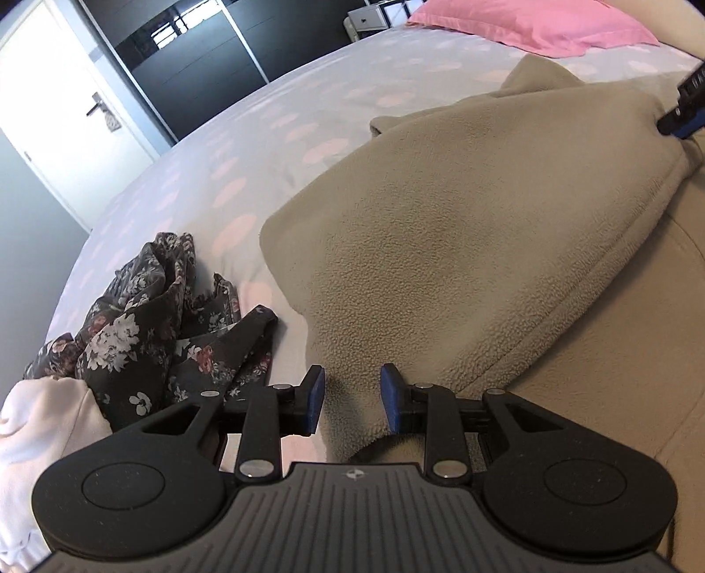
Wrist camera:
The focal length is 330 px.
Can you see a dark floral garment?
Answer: yes
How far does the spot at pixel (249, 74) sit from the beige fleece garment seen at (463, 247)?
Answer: The direct distance between the beige fleece garment seen at (463, 247) and the spot at pixel (249, 74) works out to 2.22m.
